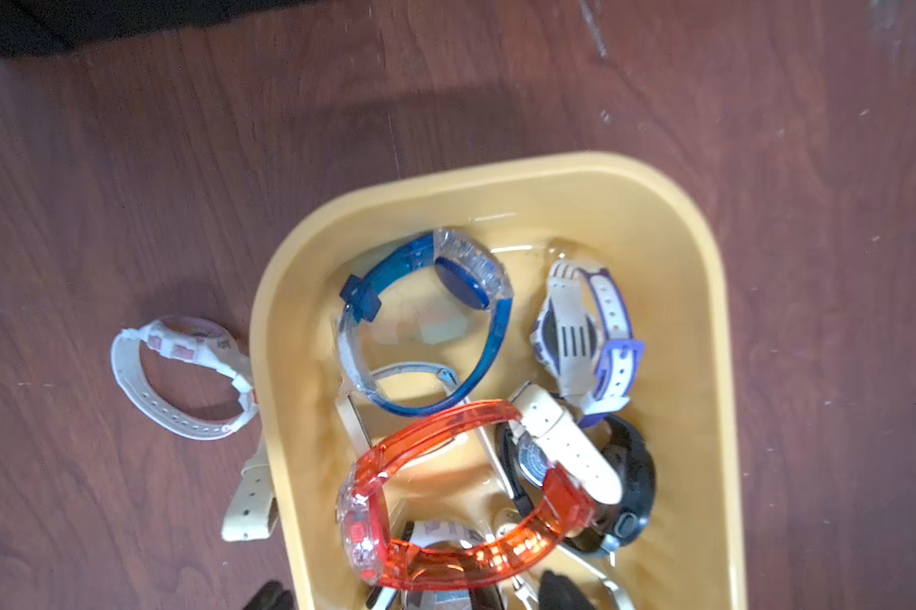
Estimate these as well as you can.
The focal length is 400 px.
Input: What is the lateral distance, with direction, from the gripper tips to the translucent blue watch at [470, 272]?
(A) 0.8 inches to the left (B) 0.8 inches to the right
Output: B
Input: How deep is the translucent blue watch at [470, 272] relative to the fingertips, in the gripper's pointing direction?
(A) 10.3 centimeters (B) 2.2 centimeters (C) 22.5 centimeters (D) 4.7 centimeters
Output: A
